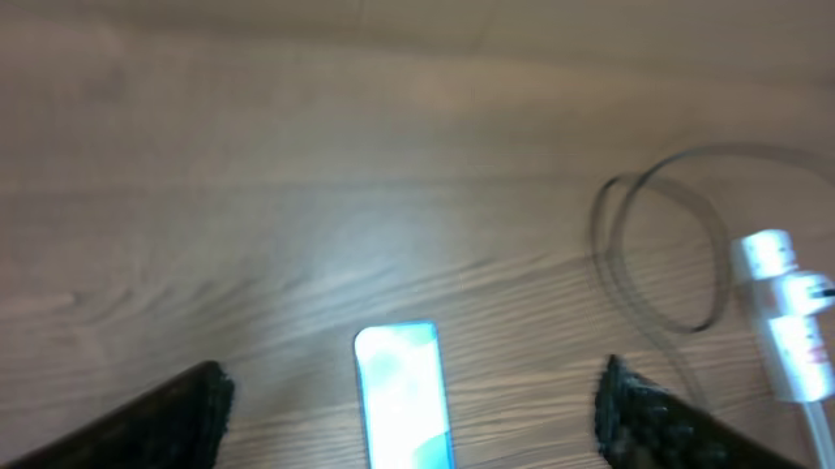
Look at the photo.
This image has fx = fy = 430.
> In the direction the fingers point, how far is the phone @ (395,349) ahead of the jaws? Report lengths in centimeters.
23.7 cm
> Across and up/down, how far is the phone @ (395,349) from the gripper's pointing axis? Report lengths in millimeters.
left 21 mm, down 197 mm
